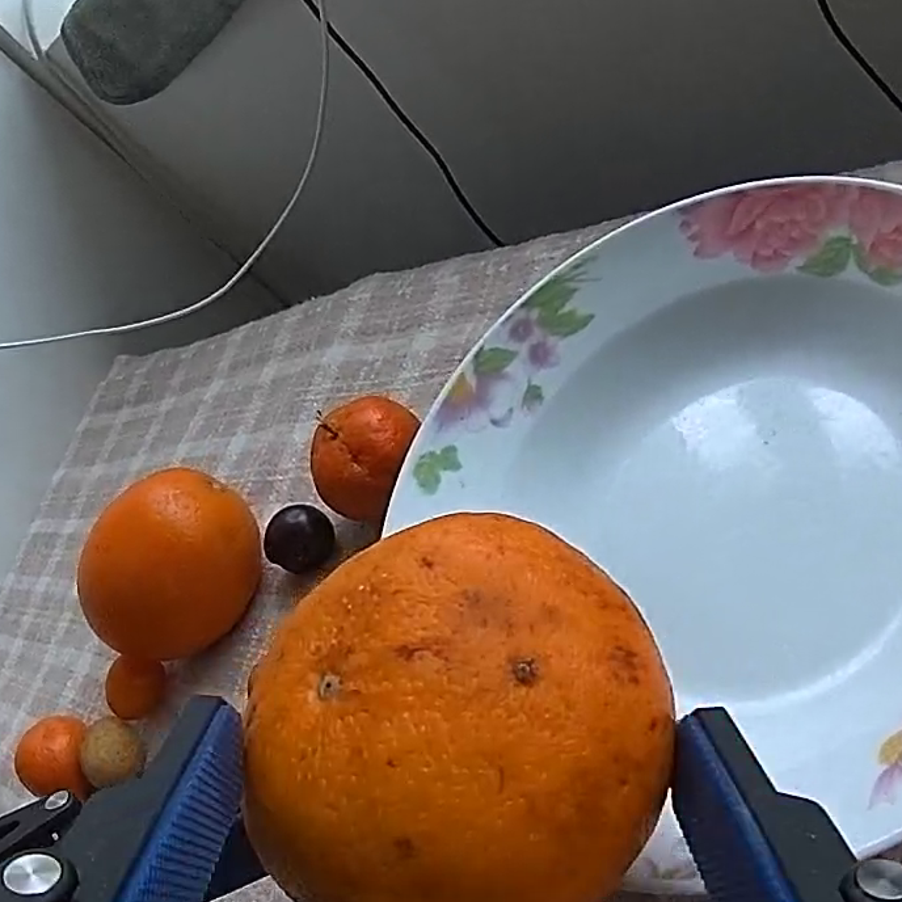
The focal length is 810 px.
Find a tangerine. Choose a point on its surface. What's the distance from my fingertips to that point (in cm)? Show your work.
Where the fingertips would meet: pixel (454, 733), depth: about 12.9 cm
Tangerine: pixel (365, 437), depth: about 25.3 cm
Forward = object depth - fingertip depth = 25.3 - 12.9 = 12.4 cm
Right of the fingertips: about -2.7 cm
Down from the fingertips: about -6.0 cm
Total distance = sqrt(forward^2 + right^2 + down^2) = sqrt(12.4^2 + (-2.7)^2 + (-6.0)^2) = 14.0 cm
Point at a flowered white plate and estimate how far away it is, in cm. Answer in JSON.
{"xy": [823, 418], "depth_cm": 18.4}
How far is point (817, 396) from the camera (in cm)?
18.8
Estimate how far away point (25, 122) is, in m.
0.476
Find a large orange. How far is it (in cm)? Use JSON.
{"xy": [459, 715], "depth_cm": 10.2}
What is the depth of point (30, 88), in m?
0.475
